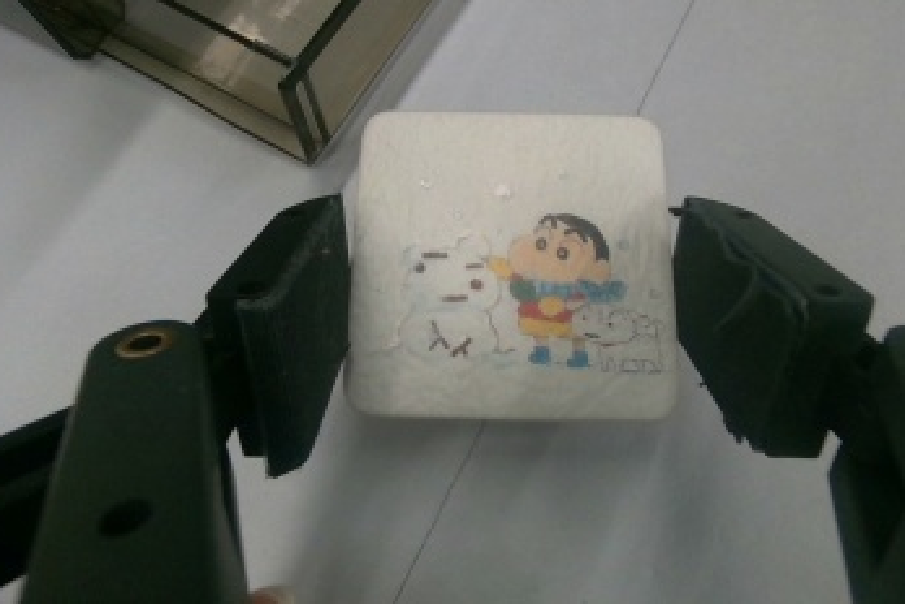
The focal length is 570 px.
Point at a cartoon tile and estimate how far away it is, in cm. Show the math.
Pixel: (513, 313)
Endpoints: (354, 263), (668, 269)
Size in the image = √((668 − 354)² + (269 − 263)²) = 314 px
Real size ≈ 5.1 cm
Distance = focal length × real size / size in the image = 570 × 5.1 / 314 = 9.3 cm
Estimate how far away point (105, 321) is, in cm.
12.4
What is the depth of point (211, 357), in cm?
7.0
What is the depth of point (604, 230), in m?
0.09
